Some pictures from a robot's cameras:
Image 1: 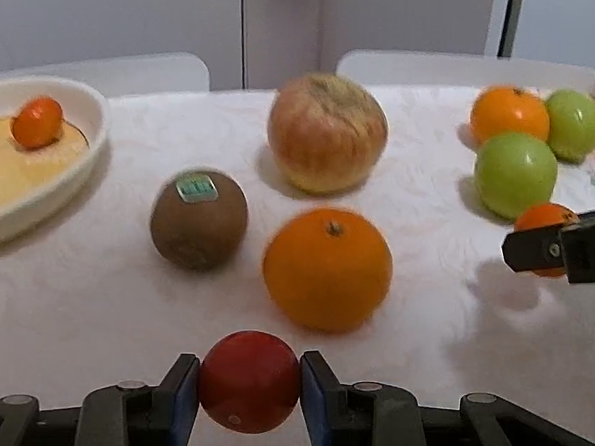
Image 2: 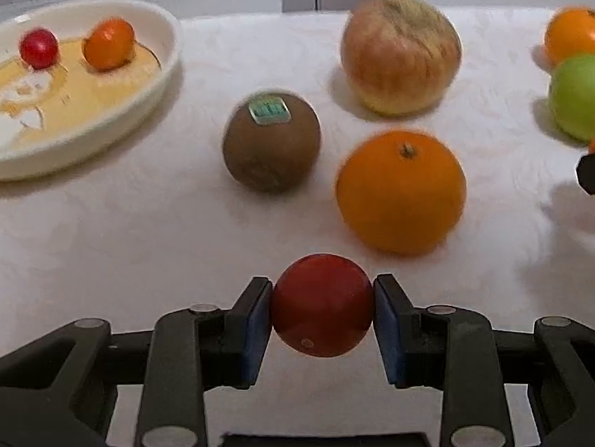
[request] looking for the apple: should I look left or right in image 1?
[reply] right
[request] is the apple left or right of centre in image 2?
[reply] right
